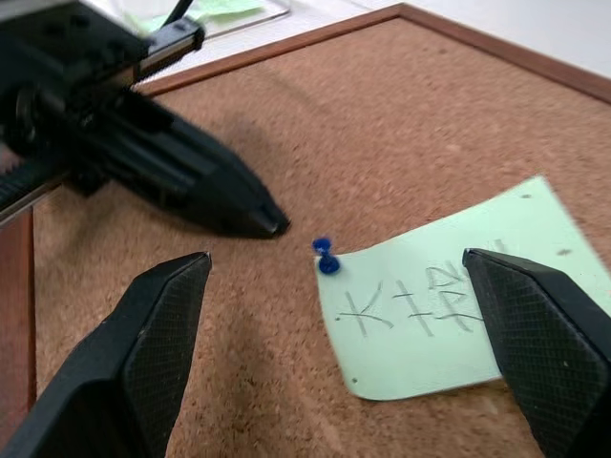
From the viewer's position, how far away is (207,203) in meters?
0.129

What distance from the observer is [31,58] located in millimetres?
111

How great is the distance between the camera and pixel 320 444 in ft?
0.305

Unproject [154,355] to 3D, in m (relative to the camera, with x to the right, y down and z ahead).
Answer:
(-0.027, 0.023, 0.067)

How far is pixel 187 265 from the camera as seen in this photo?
0.286ft

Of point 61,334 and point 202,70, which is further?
point 202,70

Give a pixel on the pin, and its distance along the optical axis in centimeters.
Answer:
(326, 258), 12.6 centimeters

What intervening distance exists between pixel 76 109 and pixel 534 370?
0.469 ft

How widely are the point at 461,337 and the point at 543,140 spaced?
108 millimetres

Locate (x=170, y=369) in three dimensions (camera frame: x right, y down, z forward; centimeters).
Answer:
(-2.6, 2.8, 7.4)

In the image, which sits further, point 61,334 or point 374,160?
point 374,160

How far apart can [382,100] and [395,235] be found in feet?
0.313

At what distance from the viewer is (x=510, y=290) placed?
8.2 centimetres

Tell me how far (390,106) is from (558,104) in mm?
80

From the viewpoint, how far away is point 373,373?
10.3 centimetres

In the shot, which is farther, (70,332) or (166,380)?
(70,332)

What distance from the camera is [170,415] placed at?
73 mm

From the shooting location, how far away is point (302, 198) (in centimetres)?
15.4
